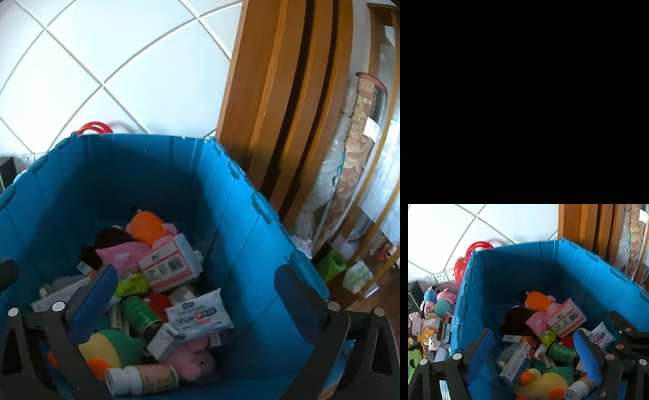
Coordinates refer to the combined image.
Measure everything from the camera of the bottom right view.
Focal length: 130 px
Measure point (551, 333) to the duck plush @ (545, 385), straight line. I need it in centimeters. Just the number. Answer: 17.8
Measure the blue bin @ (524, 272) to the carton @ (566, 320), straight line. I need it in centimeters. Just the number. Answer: 29.3
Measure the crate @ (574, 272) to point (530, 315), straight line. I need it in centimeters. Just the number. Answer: 24.0
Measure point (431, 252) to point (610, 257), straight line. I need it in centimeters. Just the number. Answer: 115.3
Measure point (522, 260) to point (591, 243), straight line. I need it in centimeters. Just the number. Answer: 44.2
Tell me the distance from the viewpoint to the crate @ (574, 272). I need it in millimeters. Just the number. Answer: 475
